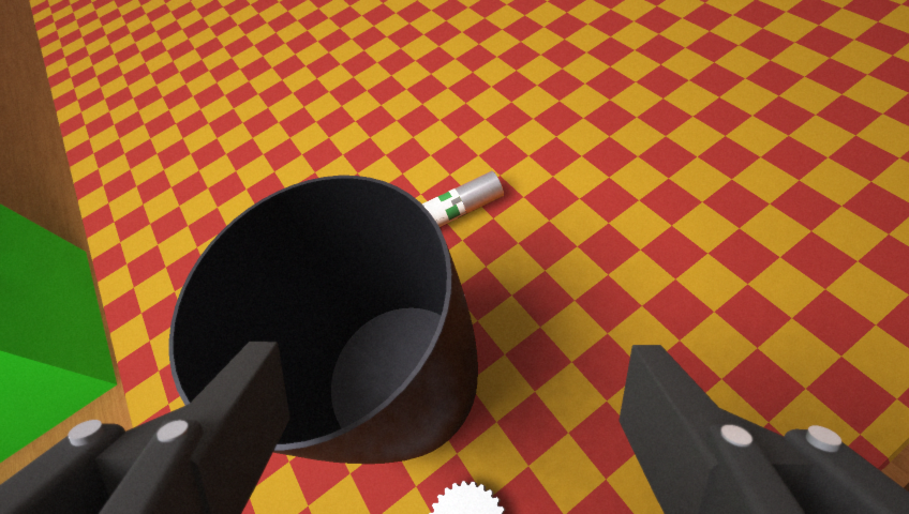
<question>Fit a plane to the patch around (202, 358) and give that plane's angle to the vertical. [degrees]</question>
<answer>Approximately 0 deg</answer>
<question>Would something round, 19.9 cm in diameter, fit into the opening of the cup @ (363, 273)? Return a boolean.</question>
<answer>False</answer>
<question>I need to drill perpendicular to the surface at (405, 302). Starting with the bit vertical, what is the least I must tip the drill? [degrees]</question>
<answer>Approximately 81 deg</answer>
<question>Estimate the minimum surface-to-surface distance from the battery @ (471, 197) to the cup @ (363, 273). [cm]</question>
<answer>Approximately 4.4 cm</answer>
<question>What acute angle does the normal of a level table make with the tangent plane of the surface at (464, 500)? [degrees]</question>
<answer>Approximately 90 deg</answer>
